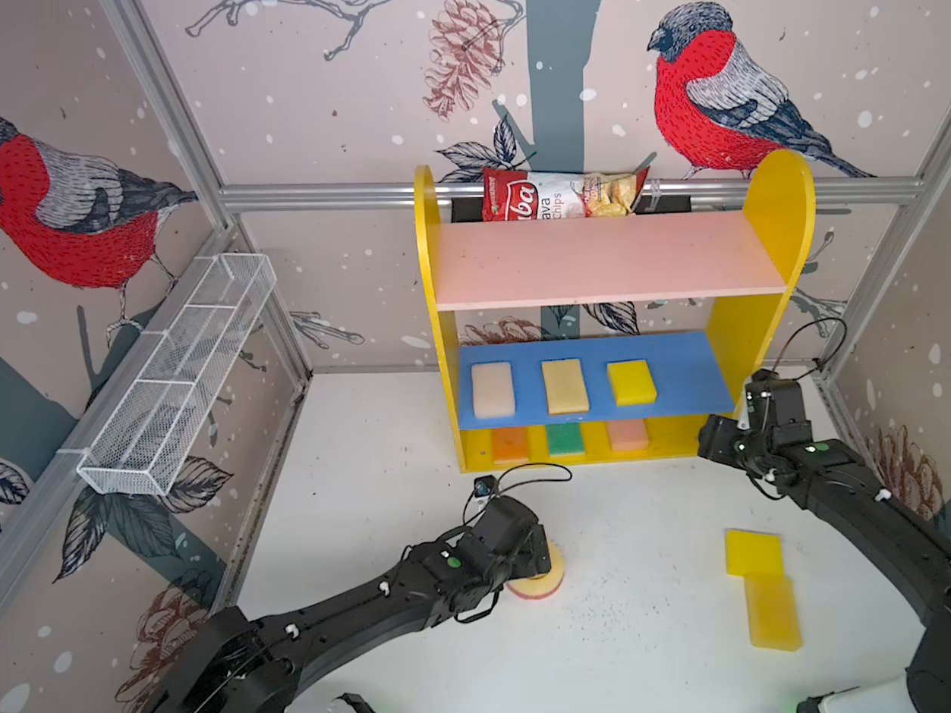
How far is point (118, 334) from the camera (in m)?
0.758
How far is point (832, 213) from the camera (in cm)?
99.7
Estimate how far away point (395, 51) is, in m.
0.813
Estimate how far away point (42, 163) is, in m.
0.636
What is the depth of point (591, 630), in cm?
86.8
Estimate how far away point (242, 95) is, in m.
0.834
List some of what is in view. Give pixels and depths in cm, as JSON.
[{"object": "pale yellow sponge", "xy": [567, 391], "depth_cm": 98.0}, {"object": "small yellow square sponge", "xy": [632, 381], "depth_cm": 98.5}, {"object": "salmon orange sponge", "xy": [626, 435], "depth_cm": 106.7}, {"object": "green scrub sponge", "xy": [563, 439], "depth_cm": 107.8}, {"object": "white wire mesh basket", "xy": [152, 434], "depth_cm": 72.5}, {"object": "red cassava chips bag", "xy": [508, 194], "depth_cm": 87.9}]
